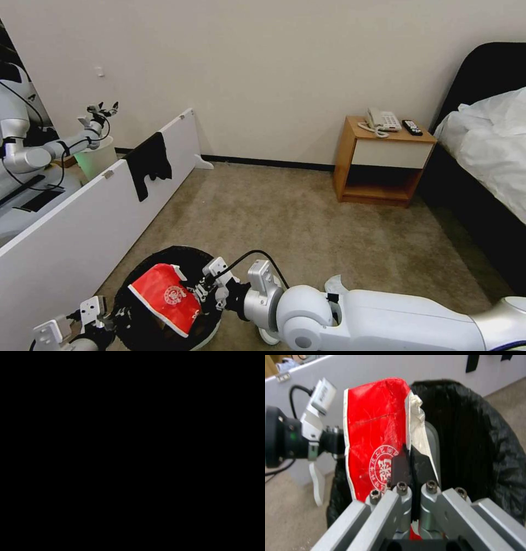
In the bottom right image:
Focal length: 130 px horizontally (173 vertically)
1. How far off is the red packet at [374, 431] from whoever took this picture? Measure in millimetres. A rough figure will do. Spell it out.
One hundred fifty-seven millimetres
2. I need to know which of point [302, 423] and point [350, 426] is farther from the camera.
Point [302, 423]
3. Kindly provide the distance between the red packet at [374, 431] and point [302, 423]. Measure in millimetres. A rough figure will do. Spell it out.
One hundred twenty millimetres
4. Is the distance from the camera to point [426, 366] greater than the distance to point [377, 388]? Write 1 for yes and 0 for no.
1
